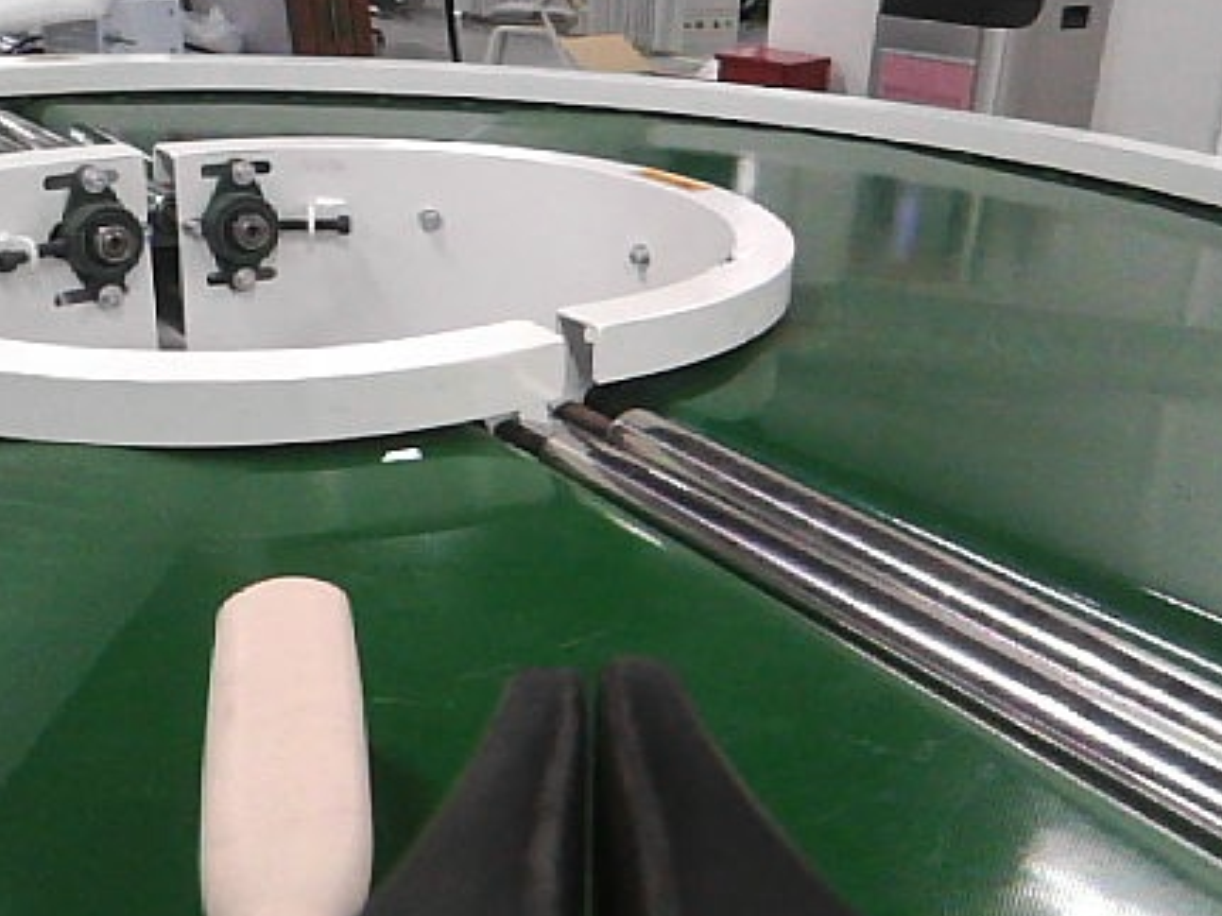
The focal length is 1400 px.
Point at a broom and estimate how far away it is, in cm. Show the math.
Position in the image: (290, 778)
Edges: (202, 811), (370, 811)
Span in the image = 370 - 202 = 168 px
Real span ≈ 3.9 cm
Depth = focal length · real span / span in the image = 1400 · 3.9 / 168 = 32.5 cm
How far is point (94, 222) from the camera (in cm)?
105.3
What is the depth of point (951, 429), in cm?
73.3
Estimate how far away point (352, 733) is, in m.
0.347
